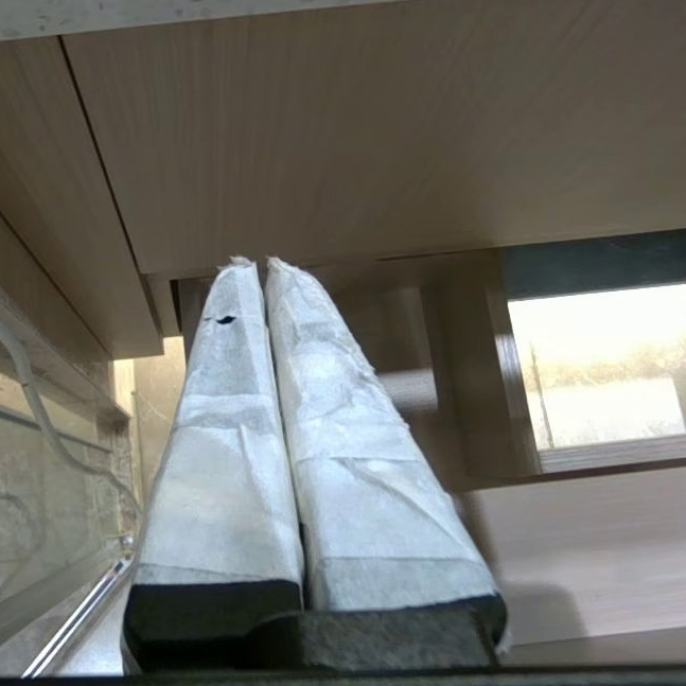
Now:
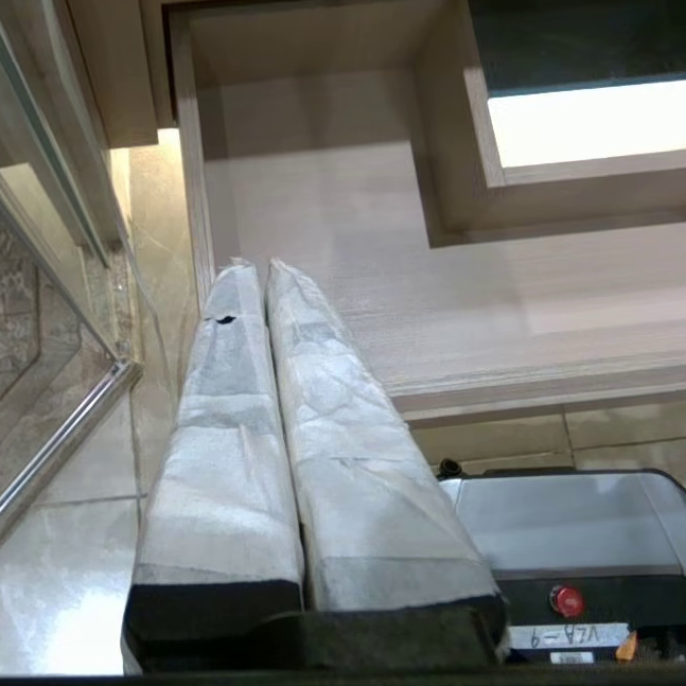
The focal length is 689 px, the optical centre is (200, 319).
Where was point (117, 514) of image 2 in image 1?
out of view
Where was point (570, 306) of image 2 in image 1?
[603, 553]
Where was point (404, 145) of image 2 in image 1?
[426, 373]
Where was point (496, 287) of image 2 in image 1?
[524, 532]
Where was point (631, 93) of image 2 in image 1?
[664, 299]
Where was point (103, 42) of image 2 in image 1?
[111, 312]
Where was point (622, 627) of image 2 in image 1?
out of view
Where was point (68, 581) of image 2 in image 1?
out of view
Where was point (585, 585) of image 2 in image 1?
out of view
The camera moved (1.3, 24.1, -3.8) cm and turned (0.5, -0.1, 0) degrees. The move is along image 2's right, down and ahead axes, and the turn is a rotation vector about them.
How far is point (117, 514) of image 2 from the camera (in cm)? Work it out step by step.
Same point in image 1: out of view, so can't triangulate
Depth ≈ 87.5 cm
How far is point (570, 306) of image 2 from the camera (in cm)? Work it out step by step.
Same point in image 1: (603, 553)
Lens distortion: small
Without the rotation = (603, 553) rotated by (-0.5, 0.1, 0) degrees = (606, 560)
Parallax in y = 560 − 306 = 254 px
Pixels from centre = 560 − 319 = 241 px
Depth = (focal length × move down − pixels from centre × move ahead) / parallax = (689 × 24.1 − 241 × (-3.8)) / 254 = (16604.9 − (-915.8)) / 254 = 17520.7 / 254 = 69.0 cm
